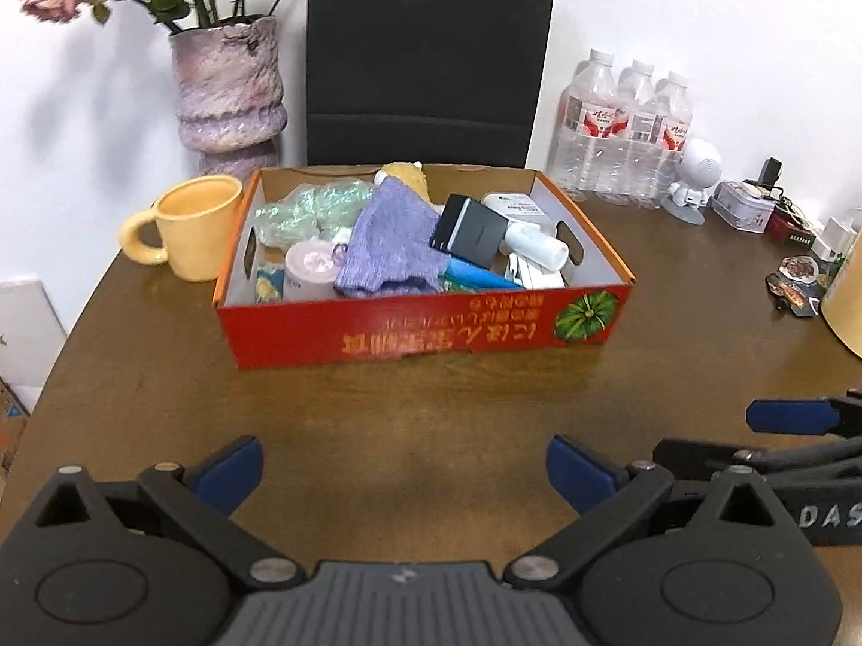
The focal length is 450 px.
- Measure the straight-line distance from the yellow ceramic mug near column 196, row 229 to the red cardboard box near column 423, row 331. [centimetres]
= 23.3
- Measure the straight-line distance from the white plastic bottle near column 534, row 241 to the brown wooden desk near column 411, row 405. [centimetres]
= 19.2
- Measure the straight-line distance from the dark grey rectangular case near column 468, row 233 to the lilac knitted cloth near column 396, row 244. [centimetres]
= 6.9
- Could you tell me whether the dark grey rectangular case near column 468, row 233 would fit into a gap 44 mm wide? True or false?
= false
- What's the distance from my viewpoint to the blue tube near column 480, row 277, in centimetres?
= 37.2
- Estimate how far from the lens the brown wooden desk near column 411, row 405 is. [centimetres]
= 32.5
